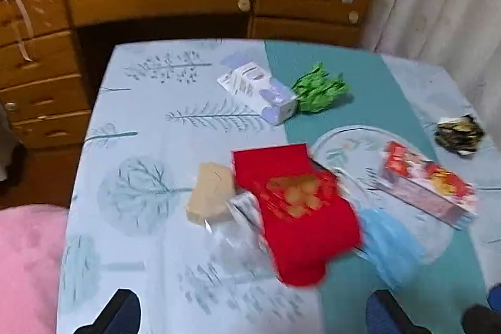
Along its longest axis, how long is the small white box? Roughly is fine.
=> 94 mm
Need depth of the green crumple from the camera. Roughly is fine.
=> 386 mm
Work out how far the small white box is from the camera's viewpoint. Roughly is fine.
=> 381 mm
